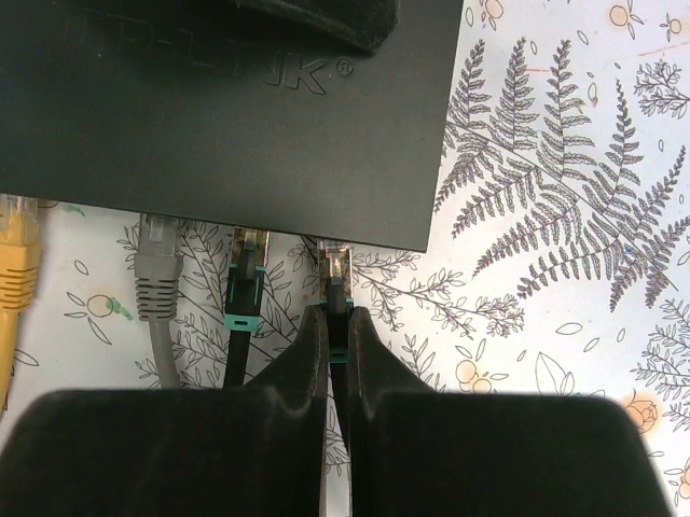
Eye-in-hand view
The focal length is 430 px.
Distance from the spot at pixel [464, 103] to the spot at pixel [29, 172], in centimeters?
14.7 cm
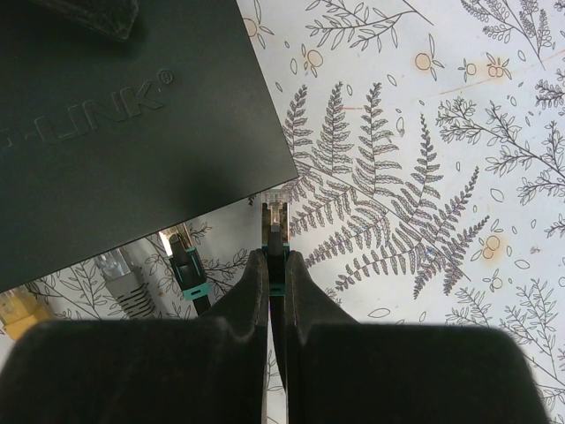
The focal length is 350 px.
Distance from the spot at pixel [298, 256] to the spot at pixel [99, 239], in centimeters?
7.8 cm
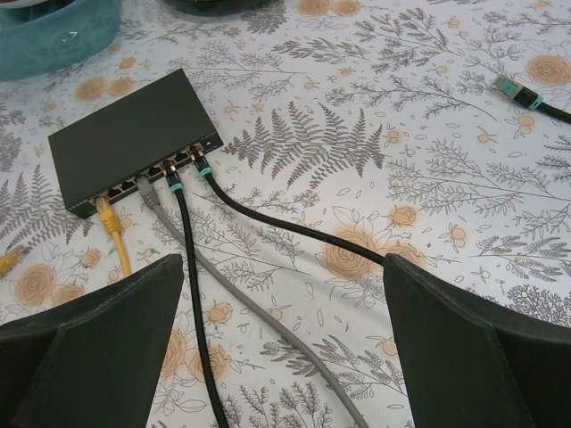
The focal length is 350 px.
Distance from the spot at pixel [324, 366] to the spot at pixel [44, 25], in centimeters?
43.5 cm
